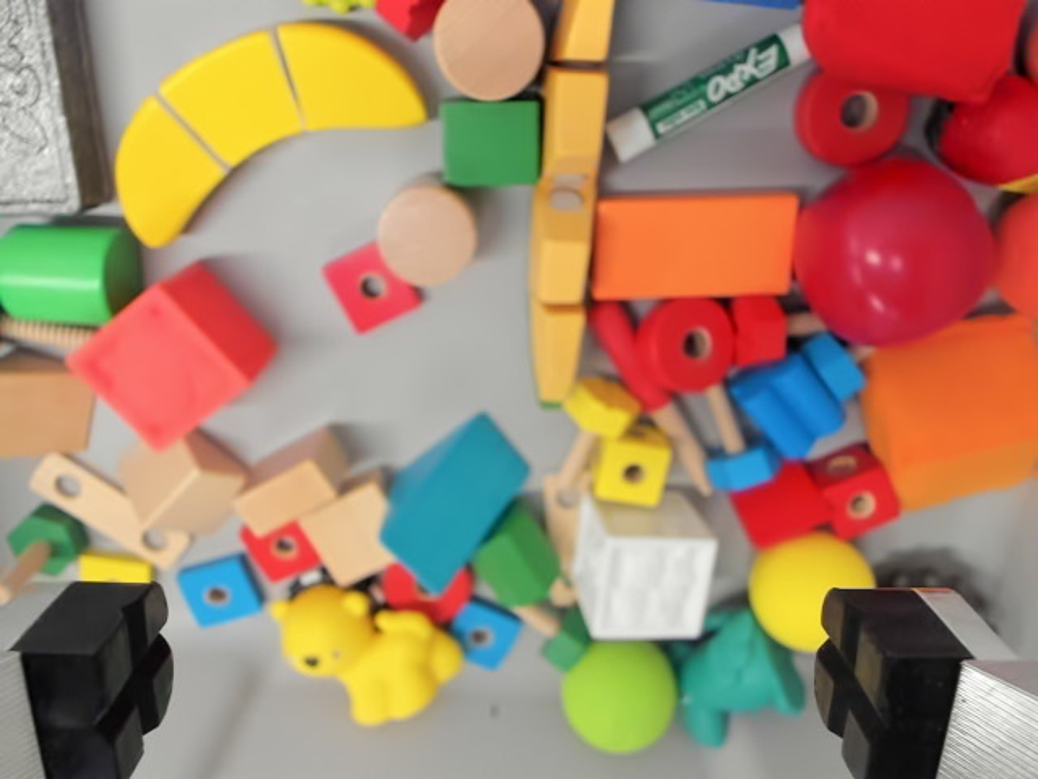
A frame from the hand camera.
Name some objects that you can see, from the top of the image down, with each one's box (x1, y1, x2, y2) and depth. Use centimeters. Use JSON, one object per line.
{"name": "round wooden block", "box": [433, 0, 545, 101], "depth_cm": 32.3}
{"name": "green Expo marker", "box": [607, 24, 811, 162], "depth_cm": 35.9}
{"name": "teal wooden block", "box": [440, 99, 542, 187], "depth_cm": 34.7}
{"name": "red ball", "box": [795, 159, 996, 346], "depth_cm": 33.2}
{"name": "round wooden block", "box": [378, 183, 477, 287], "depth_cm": 35.0}
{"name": "orange rectangular block", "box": [592, 192, 798, 300], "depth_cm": 37.7}
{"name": "green cylinder block", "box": [0, 226, 143, 325], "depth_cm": 35.2}
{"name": "red cube", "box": [66, 263, 276, 450], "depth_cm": 35.2}
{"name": "red cube", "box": [730, 295, 787, 367], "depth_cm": 37.9}
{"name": "orange rectangular block", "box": [861, 316, 1038, 510], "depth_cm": 39.3}
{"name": "orange rectangular block", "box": [0, 352, 94, 458], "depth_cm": 39.4}
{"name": "teal wooden block", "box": [381, 414, 529, 594], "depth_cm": 39.6}
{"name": "red cube", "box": [808, 445, 900, 539], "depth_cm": 41.0}
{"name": "red cube", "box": [730, 463, 829, 549], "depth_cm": 40.8}
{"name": "white textured cube", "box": [574, 492, 717, 639], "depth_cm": 39.1}
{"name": "green cylinder block", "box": [8, 505, 89, 575], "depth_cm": 41.7}
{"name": "red cube", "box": [240, 521, 321, 583], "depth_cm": 43.5}
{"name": "yellow ball", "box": [749, 532, 876, 652], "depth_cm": 40.6}
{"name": "yellow animal figurine", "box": [271, 584, 464, 725], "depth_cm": 42.5}
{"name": "lime green ball", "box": [561, 643, 678, 755], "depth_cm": 41.9}

